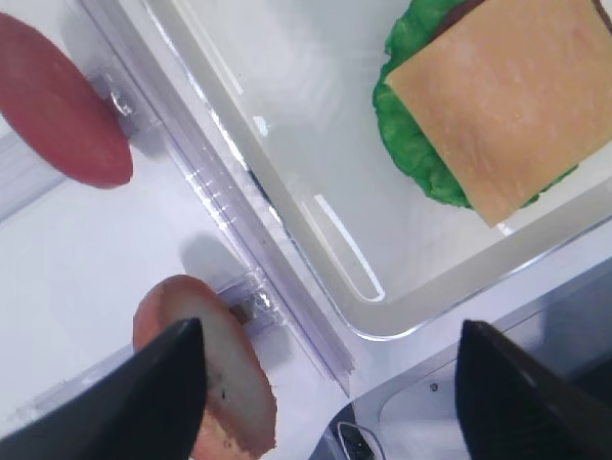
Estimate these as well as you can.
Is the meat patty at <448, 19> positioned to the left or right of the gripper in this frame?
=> Right
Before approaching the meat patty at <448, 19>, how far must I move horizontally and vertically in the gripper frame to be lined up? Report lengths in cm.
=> Right: 5.4 centimetres, up: 7.2 centimetres
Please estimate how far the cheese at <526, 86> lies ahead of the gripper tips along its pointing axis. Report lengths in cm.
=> 12.3 centimetres
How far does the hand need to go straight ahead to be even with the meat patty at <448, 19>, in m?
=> 0.139 metres
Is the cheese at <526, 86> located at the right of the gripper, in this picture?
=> Yes
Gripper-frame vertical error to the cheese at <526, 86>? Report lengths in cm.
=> Up: 4.5 centimetres
